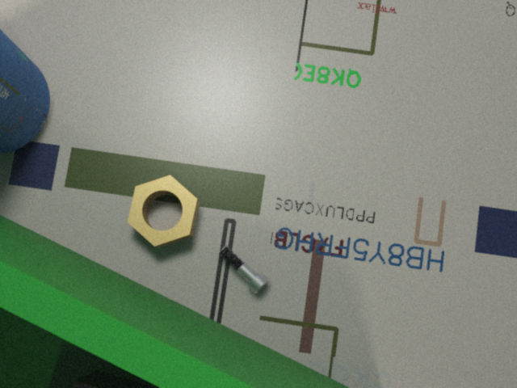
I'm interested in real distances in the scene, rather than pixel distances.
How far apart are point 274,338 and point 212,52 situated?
18.8 centimetres

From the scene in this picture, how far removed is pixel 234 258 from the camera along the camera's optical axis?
1.459 ft

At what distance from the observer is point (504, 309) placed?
17.69 inches

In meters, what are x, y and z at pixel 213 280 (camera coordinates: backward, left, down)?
(-0.452, 0.028, 0.054)

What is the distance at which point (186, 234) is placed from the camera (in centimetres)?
43.6

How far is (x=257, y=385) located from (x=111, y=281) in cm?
14.8

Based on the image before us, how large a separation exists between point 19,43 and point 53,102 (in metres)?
0.046

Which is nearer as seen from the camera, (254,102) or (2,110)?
(2,110)

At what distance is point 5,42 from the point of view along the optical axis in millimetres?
387

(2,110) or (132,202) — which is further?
(132,202)

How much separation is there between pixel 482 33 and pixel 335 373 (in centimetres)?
24.0

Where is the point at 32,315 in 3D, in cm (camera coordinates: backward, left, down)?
(-23.2, 7.3, 3.9)

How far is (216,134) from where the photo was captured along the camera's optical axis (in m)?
0.465

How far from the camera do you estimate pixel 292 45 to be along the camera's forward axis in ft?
1.552

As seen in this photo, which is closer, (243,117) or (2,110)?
(2,110)

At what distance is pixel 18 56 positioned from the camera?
408mm

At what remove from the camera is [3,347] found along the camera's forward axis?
444 mm
